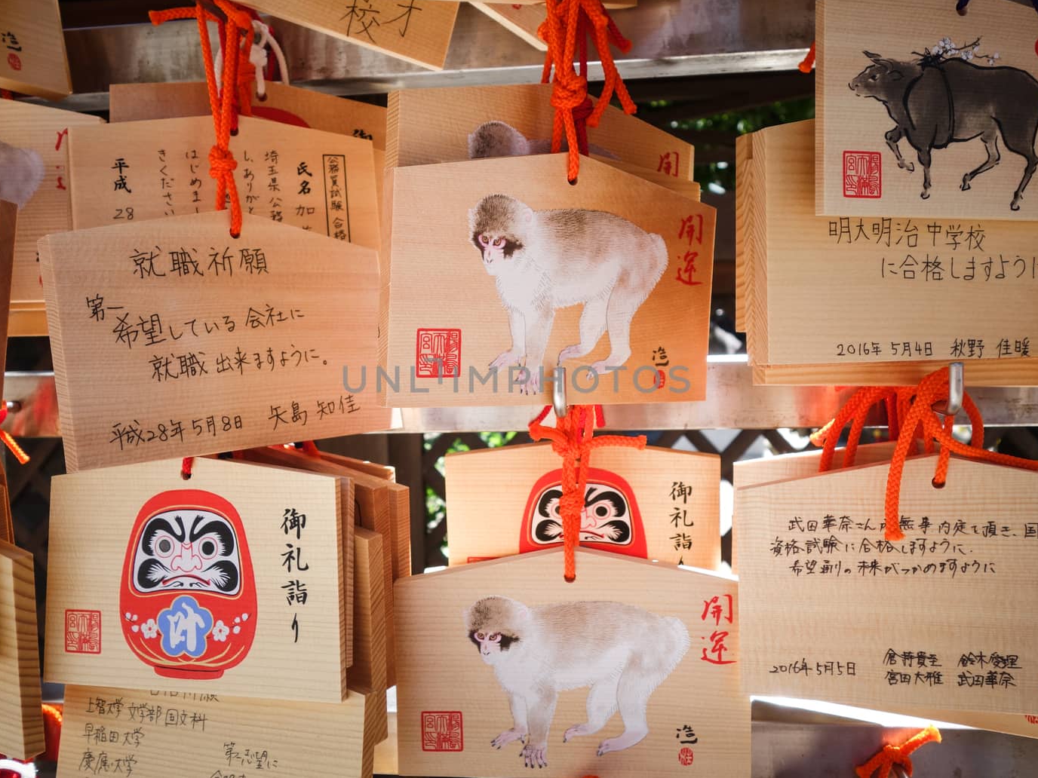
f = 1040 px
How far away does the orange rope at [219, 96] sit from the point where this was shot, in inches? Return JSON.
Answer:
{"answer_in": 17.8}
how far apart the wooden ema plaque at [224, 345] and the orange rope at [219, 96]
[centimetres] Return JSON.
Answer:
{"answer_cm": 11.0}
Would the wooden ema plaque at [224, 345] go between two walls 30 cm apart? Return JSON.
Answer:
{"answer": true}
